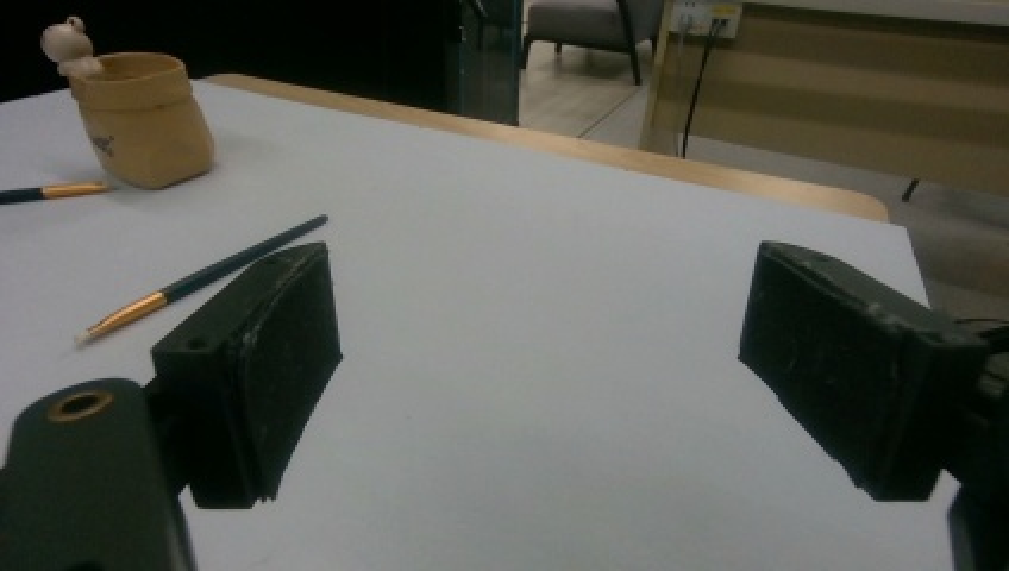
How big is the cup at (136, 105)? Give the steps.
Physical span ≈ 10.6 cm
Endpoints: (117, 53), (167, 184)
Apparent span = sqrt((167 - 117)^2 + (184 - 53)^2) = 140 px
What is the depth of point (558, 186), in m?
0.394
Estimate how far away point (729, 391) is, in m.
0.226
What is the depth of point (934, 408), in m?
0.068
